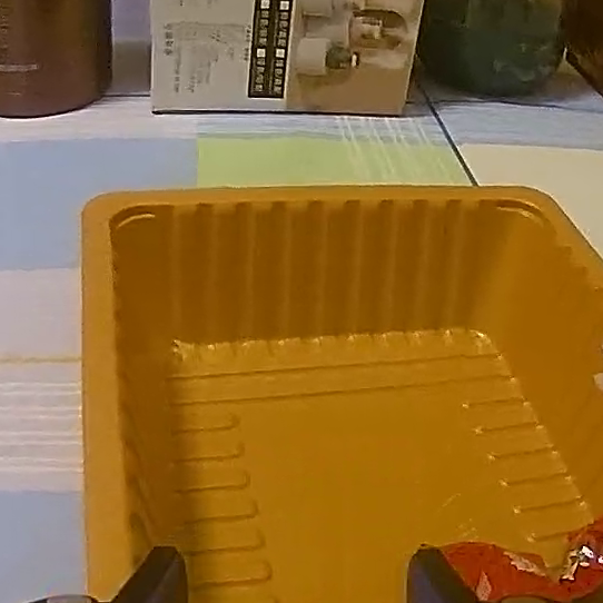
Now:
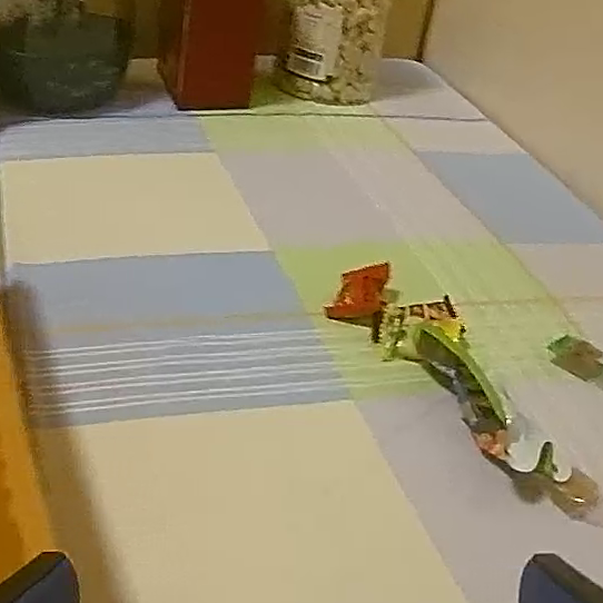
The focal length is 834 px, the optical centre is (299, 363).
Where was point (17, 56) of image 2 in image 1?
[458, 28]
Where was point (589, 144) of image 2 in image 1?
out of view
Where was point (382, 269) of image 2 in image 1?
out of view
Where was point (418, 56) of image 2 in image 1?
out of view
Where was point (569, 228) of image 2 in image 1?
out of view
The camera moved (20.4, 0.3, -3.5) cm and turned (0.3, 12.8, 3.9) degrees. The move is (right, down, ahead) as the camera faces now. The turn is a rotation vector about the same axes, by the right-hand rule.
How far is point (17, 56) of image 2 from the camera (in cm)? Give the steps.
In image 1: (458, 28)
Lens distortion: too large to triangulate
Depth ≈ 63.5 cm
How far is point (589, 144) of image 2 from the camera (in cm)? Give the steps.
In image 1: out of view, so can't triangulate
Depth ≈ 66.8 cm
